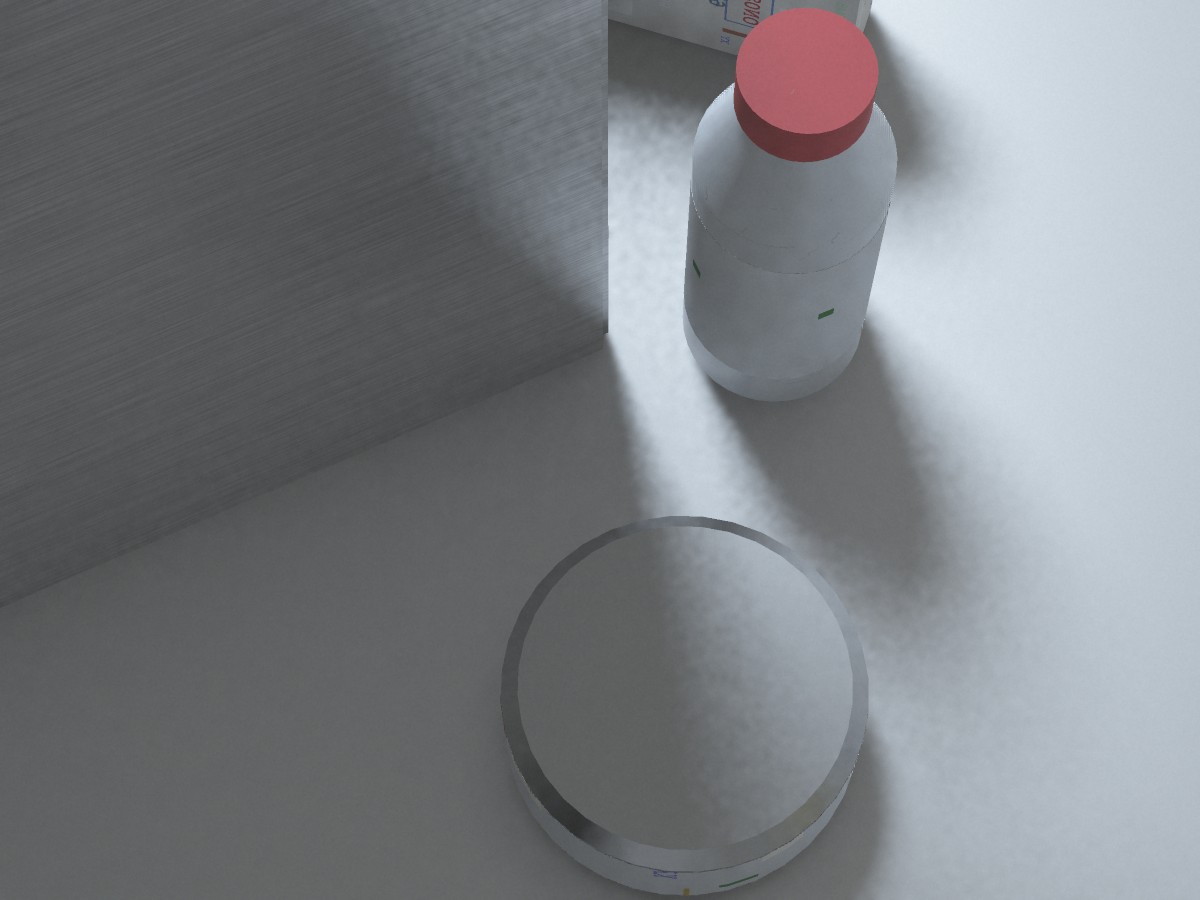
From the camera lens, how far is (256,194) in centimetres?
53.6

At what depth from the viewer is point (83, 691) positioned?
0.659m

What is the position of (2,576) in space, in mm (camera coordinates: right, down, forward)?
(-143, 30, 650)

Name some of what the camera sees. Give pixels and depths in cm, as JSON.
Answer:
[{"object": "bottle", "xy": [787, 208], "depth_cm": 59.2}]

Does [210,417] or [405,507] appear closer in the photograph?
[210,417]

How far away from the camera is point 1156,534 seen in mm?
672

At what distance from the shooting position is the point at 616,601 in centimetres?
63.0

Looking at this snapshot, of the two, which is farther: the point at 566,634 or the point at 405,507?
the point at 405,507

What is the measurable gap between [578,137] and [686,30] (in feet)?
0.487

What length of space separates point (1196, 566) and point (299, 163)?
0.857 ft

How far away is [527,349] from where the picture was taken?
0.669 m

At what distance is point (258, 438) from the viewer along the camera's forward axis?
64.4 cm

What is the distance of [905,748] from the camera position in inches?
25.71

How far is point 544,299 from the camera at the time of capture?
2.119 ft

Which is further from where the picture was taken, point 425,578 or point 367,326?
point 425,578

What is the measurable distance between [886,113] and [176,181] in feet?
0.832

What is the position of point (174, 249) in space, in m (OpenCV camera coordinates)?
(-0.085, -0.040, 0.541)

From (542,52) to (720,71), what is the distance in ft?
0.619
